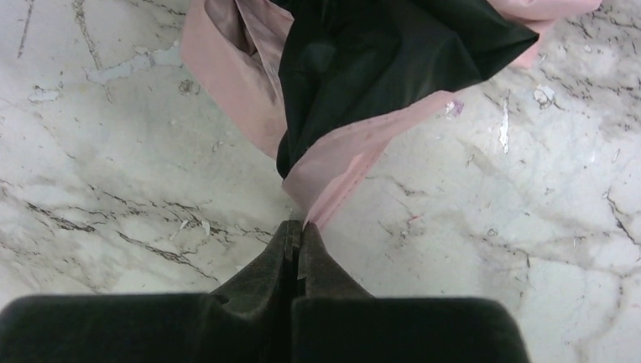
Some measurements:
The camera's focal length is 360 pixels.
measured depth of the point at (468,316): 1.3 inches
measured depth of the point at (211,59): 4.8 inches
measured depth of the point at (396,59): 3.4 inches
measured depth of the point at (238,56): 4.5 inches
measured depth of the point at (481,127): 5.6 inches
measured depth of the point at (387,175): 5.8 inches
